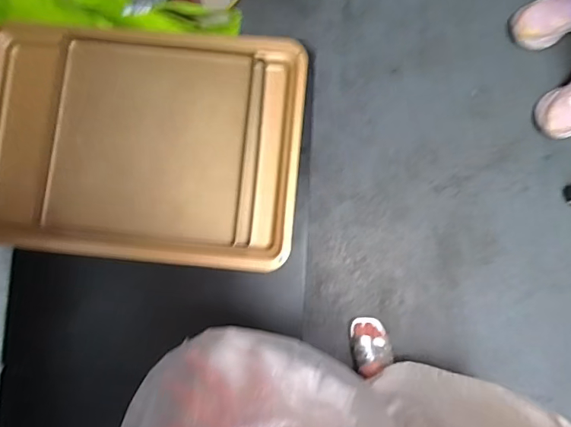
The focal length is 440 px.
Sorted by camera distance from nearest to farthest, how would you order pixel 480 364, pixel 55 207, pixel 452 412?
pixel 55 207 → pixel 452 412 → pixel 480 364

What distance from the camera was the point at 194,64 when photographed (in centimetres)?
62.7

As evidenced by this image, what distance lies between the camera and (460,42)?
45.44 inches

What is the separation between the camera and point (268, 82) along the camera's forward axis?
0.639m

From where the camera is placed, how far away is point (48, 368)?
677mm

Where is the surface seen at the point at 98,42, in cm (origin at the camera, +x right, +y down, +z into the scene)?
(-27.4, -25.1, 61.8)

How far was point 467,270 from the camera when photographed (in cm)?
108.9

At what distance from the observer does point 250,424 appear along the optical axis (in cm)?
32.9

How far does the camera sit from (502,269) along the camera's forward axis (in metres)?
1.093

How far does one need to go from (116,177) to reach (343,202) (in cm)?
63.0

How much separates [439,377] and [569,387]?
43.7 cm

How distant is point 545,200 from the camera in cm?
111.6

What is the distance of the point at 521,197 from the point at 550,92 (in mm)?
273

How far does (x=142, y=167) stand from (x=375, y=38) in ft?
2.628

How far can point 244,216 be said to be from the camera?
0.610 meters

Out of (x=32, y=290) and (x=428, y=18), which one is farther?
(x=428, y=18)

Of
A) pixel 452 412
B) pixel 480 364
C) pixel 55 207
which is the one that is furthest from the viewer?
pixel 480 364

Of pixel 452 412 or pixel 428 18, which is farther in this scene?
pixel 428 18

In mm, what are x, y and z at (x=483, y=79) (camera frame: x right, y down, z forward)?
(507, -346, 1147)

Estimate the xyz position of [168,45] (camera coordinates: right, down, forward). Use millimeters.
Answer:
(-172, -247, 624)

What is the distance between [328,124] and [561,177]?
0.590 m

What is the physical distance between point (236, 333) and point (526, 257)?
92.6 centimetres

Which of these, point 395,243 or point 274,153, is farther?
point 395,243
